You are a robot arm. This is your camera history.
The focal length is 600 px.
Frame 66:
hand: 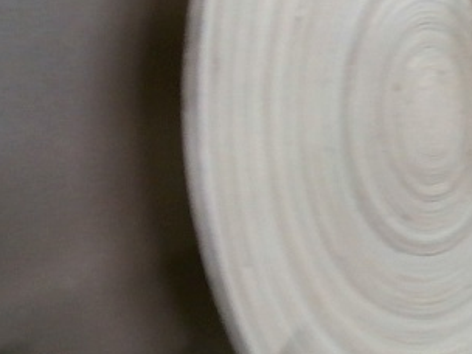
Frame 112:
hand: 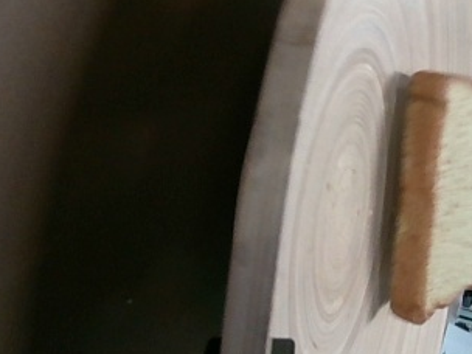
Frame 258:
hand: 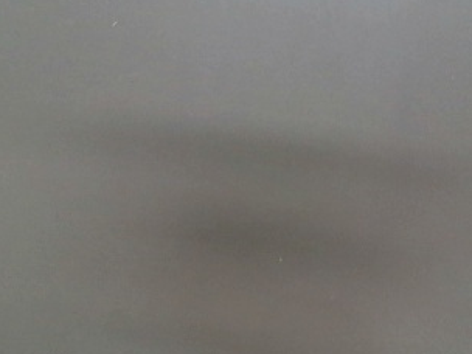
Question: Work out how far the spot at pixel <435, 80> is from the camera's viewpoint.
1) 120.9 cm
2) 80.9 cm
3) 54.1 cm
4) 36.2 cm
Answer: 3

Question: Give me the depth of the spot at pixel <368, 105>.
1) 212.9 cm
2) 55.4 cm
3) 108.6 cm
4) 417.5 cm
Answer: 2

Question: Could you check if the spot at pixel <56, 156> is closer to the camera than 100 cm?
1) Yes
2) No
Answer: 1

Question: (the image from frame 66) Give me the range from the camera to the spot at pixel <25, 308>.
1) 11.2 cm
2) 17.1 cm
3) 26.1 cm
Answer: 2

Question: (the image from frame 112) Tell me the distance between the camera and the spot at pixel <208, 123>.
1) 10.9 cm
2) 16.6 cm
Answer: 2

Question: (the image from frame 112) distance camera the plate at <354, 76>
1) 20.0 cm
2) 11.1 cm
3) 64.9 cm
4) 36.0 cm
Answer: 1

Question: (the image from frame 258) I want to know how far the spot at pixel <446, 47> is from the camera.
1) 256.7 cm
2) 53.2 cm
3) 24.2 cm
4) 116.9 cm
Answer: 2

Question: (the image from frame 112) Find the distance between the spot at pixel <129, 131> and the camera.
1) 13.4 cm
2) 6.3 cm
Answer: 1

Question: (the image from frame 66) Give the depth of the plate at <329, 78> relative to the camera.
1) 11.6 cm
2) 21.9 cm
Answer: 2

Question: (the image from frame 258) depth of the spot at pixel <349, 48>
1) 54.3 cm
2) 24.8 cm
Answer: 1

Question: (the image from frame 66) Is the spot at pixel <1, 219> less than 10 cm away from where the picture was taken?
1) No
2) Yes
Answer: 1

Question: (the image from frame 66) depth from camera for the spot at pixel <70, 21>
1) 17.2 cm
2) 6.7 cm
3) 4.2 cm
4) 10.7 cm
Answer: 1

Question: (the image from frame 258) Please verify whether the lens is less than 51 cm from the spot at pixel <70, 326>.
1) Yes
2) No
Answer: 2

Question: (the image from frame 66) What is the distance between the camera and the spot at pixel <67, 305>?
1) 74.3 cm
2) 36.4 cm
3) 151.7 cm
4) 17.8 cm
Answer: 4

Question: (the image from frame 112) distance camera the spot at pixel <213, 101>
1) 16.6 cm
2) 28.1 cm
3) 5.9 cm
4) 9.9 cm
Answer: 1

